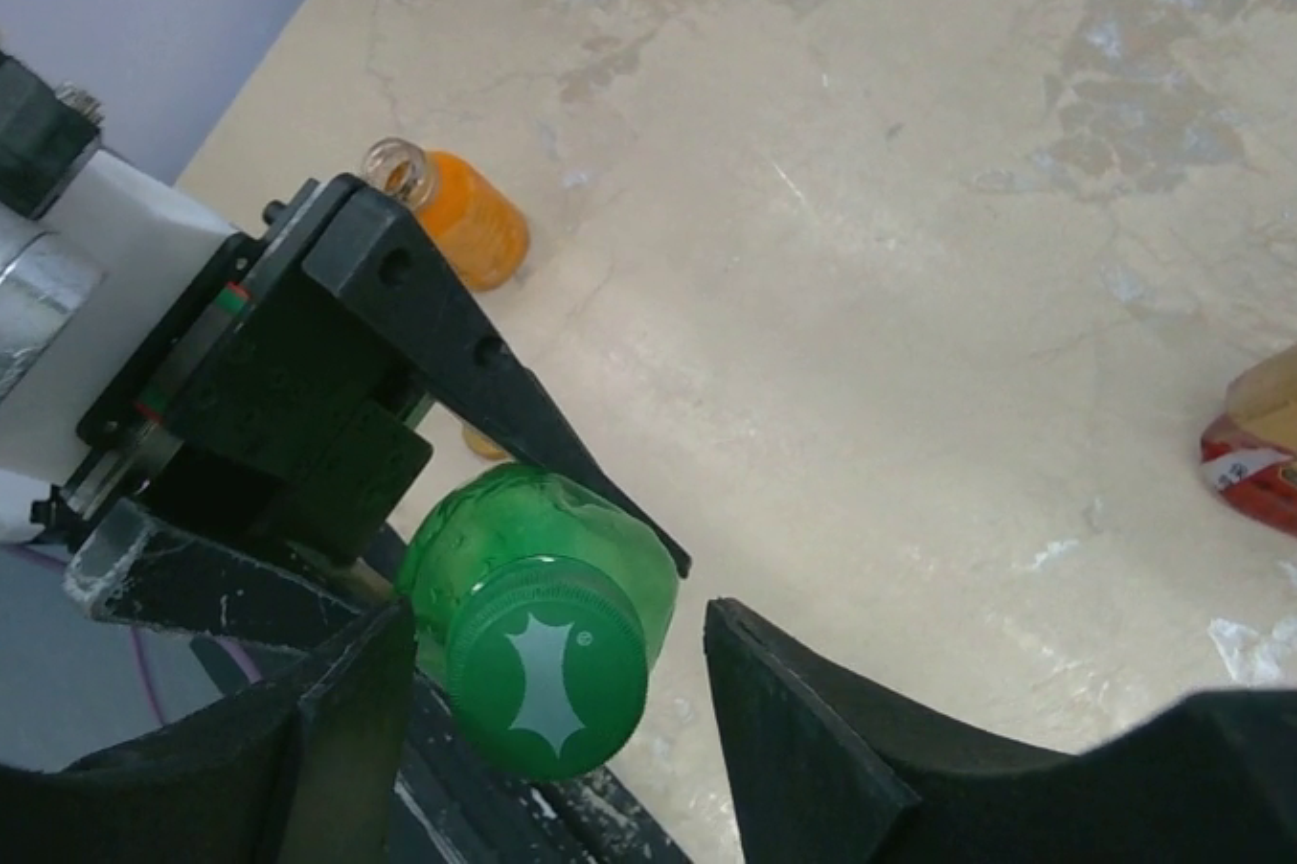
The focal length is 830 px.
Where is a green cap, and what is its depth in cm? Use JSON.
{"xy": [543, 652], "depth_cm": 11.7}
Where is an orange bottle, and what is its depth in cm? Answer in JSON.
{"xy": [470, 217], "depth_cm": 47.6}
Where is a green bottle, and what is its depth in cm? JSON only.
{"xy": [537, 575], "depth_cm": 12.5}
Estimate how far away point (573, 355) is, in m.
0.512
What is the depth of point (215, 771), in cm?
6.5
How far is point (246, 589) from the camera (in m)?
0.167
